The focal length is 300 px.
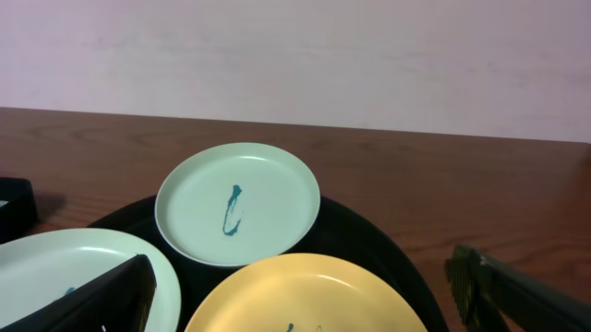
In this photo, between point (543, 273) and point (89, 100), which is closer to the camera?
point (543, 273)

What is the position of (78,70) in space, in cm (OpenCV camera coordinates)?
(-42.0, -18.5, 58.3)

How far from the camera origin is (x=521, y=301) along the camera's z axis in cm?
6.5

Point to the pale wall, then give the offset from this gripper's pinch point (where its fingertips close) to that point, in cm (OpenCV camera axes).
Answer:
(296,55), offset (0.6, -23.3, 44.8)

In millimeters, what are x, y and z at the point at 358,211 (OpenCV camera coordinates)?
(83, 59, 379)

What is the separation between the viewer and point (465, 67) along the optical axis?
1.771 ft

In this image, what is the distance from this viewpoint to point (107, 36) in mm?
546

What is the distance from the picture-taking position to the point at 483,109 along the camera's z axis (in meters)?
0.575

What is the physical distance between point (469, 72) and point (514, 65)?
79mm

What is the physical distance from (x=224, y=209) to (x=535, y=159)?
0.537 m

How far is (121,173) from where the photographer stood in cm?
42.8

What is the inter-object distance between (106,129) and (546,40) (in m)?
0.799

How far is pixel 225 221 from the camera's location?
0.328m

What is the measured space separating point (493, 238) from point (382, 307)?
18.9 cm

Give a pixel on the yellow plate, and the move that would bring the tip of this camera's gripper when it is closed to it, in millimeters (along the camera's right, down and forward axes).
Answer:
[305, 286], offset (11, 75, 174)

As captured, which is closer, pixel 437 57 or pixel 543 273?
pixel 543 273

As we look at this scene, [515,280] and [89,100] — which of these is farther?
[89,100]

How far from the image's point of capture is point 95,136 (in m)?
0.523

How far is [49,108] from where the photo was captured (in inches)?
24.67
